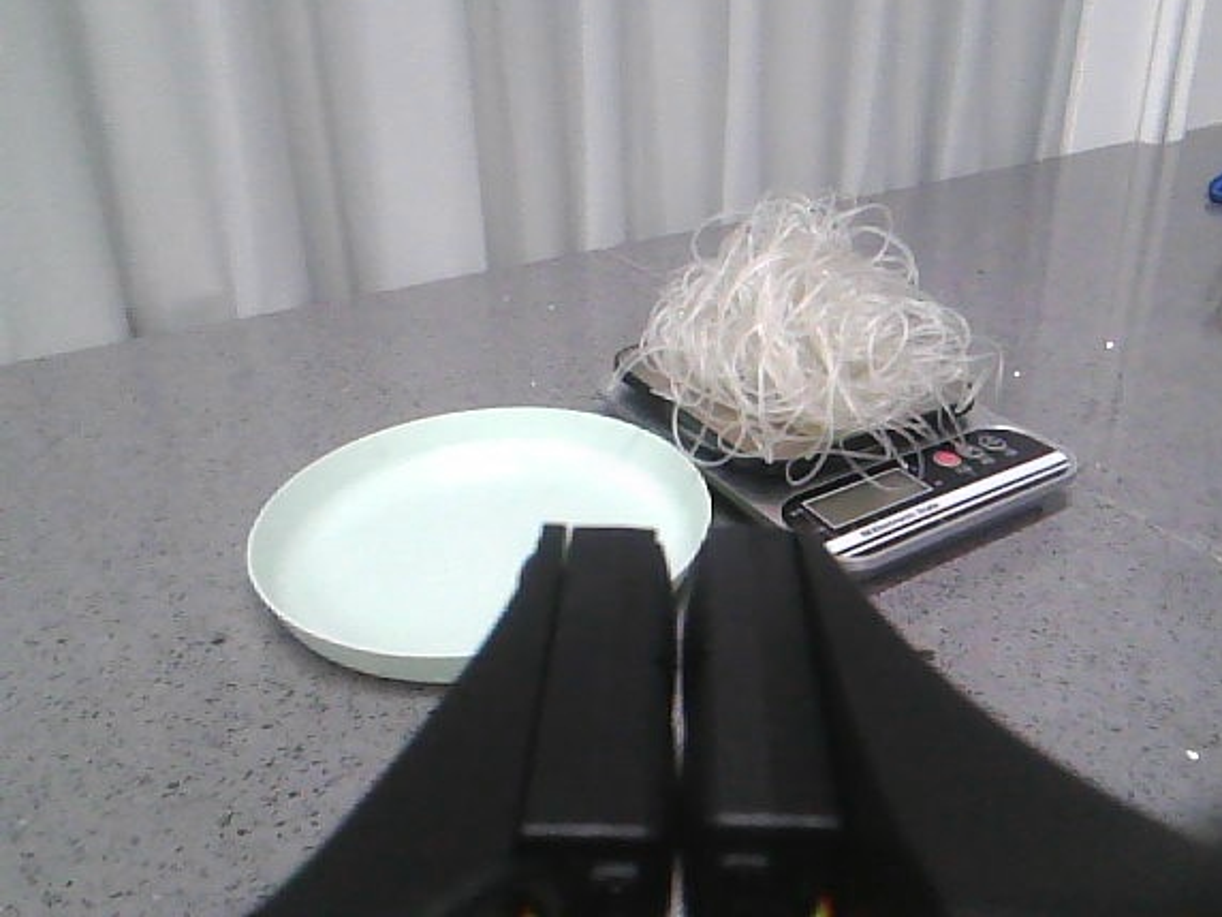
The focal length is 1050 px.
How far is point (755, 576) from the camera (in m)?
0.106
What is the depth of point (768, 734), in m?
0.083
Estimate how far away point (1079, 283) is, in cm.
74.2
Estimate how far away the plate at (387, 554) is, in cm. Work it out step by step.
Real size ≈ 17.9 cm
Edges: (279, 616), (666, 441)
Size in pixels = √((666 - 279)² + (616 - 441)²) = 425 px
Depth = focal length × real size / size in pixels = 1050 × 17.9 / 425 = 44.2 cm
